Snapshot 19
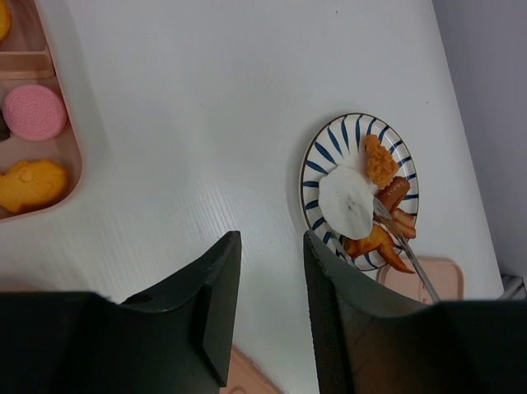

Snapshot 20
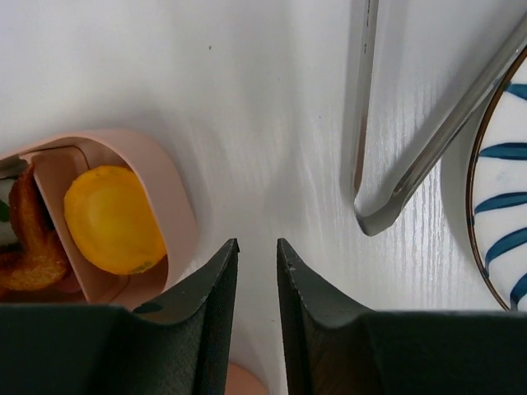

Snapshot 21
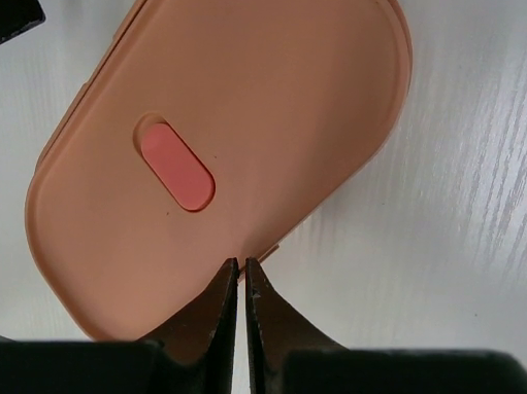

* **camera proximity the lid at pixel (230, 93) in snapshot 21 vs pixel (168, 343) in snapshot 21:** pixel (168, 343) in snapshot 21
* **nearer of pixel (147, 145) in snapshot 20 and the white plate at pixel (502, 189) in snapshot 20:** the white plate at pixel (502, 189) in snapshot 20
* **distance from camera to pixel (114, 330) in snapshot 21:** 0.190m
